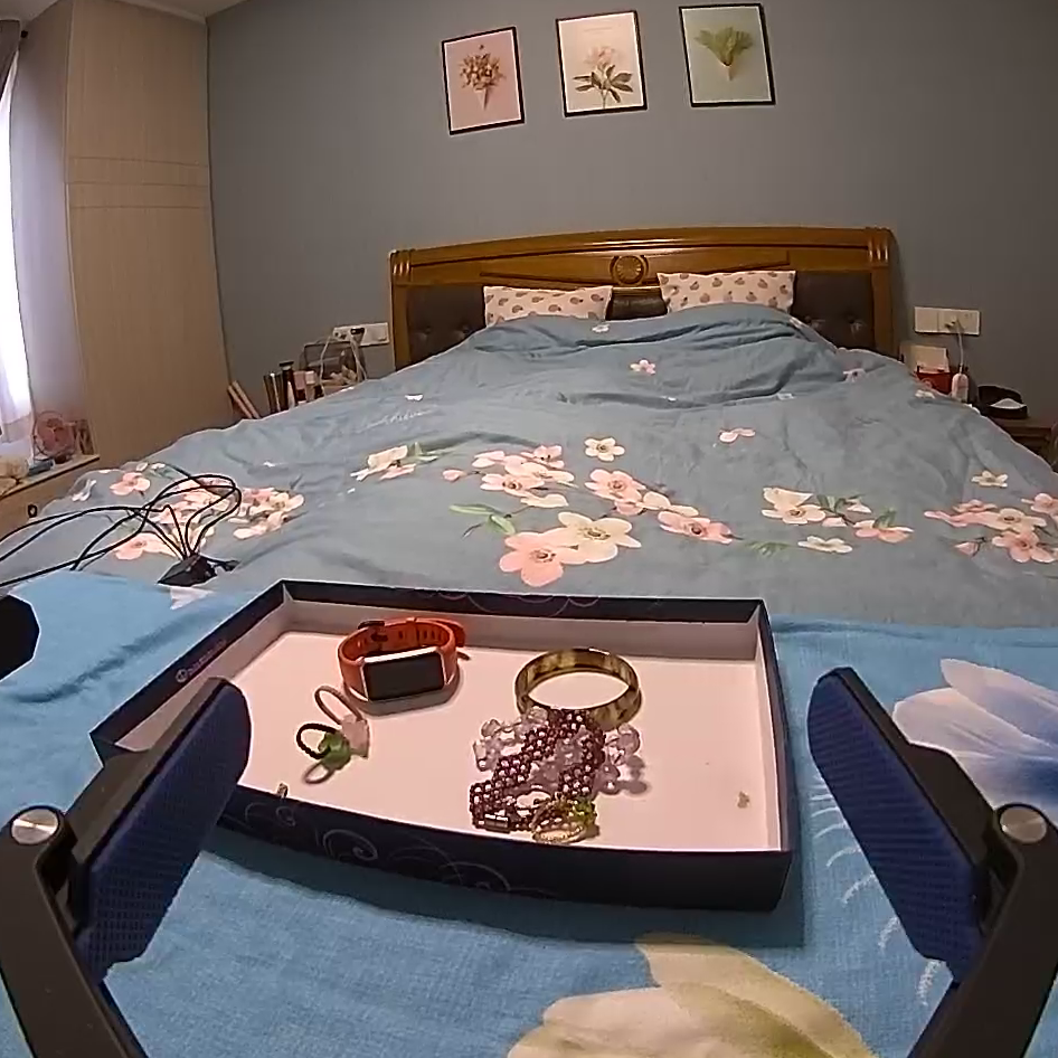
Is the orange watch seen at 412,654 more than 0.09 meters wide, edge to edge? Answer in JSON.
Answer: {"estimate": false}
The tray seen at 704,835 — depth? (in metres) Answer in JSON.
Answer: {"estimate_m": 0.237}
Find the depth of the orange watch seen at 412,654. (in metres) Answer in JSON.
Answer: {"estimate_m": 0.342}
